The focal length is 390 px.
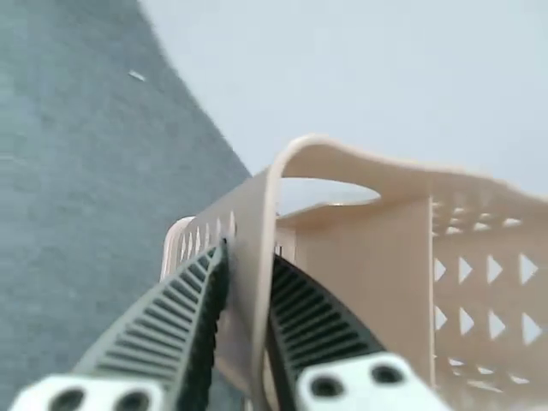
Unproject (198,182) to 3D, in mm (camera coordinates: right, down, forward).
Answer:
(-86, -27, 447)

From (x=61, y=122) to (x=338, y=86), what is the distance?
11.85 inches

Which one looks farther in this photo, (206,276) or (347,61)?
(347,61)

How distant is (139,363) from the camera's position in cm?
8.3

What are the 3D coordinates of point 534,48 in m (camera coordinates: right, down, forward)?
(0.245, -0.147, 0.359)

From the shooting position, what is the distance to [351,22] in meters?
0.42

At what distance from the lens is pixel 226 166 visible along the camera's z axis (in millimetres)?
485

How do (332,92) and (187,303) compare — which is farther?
(332,92)

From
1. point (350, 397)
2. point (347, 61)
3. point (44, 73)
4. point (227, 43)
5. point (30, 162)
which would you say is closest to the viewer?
point (350, 397)

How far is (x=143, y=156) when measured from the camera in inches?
16.39

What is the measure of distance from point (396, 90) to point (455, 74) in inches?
2.37

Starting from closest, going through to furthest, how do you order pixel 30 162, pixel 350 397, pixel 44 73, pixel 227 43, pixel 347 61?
pixel 350 397 < pixel 30 162 < pixel 44 73 < pixel 347 61 < pixel 227 43

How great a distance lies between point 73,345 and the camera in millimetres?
304

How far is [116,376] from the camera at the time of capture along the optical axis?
79mm

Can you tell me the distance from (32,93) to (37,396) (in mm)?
381

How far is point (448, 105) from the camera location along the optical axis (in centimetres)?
41.5

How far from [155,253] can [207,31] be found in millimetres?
300

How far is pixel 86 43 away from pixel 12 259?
26.0 centimetres

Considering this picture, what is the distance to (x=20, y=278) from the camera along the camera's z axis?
0.985 ft

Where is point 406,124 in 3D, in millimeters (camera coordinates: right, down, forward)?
(153, -93, 444)

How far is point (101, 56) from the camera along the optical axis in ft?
1.44

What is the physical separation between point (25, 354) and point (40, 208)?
0.12 meters

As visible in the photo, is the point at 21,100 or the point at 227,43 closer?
the point at 21,100
